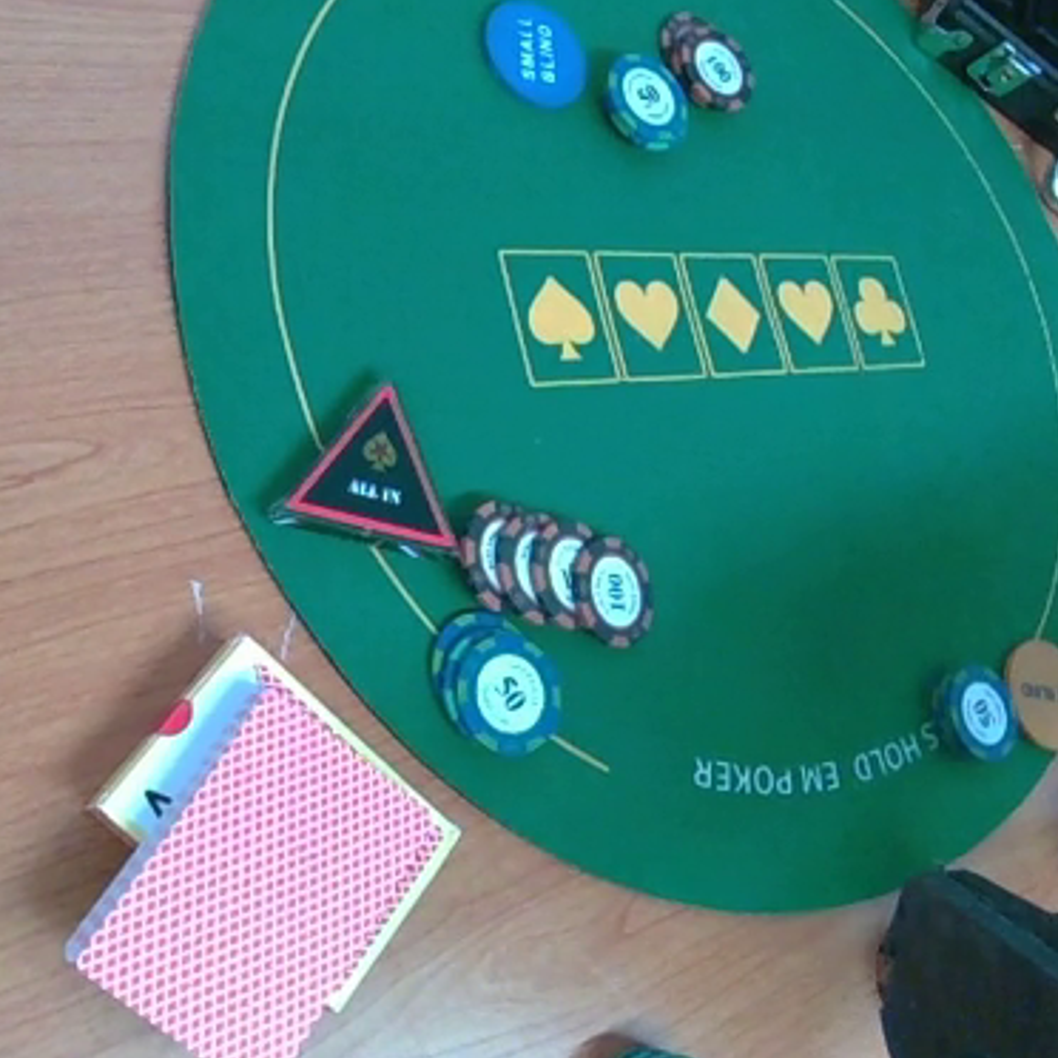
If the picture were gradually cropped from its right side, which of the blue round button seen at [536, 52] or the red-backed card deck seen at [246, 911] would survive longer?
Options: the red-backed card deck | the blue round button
the red-backed card deck
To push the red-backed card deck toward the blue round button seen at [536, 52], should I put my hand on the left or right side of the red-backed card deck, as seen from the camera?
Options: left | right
left
